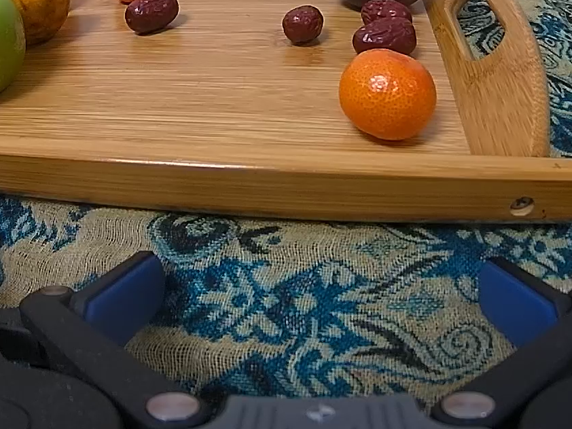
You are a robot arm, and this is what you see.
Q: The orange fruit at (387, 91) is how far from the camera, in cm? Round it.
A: ~18 cm.
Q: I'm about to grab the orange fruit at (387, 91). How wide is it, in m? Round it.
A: ~0.04 m.
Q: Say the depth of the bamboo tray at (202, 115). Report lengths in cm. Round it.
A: ~21 cm.
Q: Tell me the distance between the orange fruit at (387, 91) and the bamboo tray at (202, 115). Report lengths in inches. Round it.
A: ~3 in.
